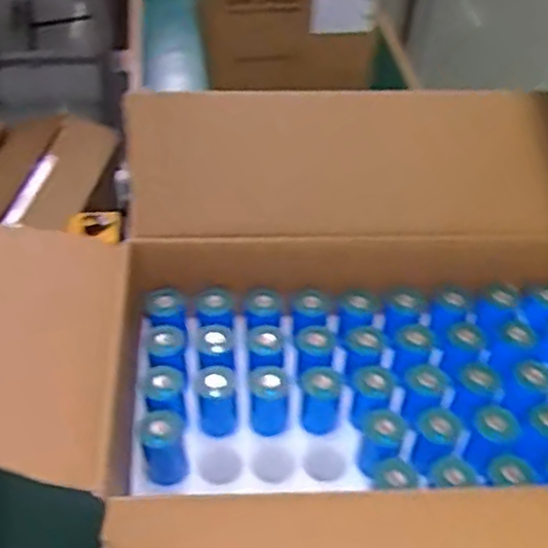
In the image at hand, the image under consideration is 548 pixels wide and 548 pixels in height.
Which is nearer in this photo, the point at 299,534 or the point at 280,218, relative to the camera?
the point at 299,534

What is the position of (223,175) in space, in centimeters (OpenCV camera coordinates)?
(-5.5, -10.6, 79.9)

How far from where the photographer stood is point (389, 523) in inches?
20.13

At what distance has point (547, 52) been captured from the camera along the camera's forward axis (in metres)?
1.481

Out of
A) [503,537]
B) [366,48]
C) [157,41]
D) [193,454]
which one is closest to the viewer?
[503,537]

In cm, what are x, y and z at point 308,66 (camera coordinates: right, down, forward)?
(6.4, -38.3, 138.3)

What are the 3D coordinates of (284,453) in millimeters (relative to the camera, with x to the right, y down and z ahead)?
(10, 174, 709)

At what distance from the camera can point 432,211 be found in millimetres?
828

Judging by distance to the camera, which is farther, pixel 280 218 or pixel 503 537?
pixel 280 218

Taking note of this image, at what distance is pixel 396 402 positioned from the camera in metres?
0.737

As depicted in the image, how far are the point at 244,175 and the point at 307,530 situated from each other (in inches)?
16.17

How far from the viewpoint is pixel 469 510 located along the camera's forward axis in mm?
516

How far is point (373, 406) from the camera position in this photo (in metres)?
0.688

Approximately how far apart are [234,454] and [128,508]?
18.9 centimetres

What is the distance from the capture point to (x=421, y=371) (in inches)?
28.20

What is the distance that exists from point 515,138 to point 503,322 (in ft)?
0.616

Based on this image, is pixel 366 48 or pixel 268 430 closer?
pixel 268 430

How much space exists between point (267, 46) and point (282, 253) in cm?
67.3

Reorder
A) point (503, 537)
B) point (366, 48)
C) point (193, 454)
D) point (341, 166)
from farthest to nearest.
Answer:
point (366, 48)
point (341, 166)
point (193, 454)
point (503, 537)

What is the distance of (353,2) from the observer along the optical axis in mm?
1260

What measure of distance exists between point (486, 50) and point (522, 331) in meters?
0.885

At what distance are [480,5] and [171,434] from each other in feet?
3.651

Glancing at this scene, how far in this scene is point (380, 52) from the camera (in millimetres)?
1337
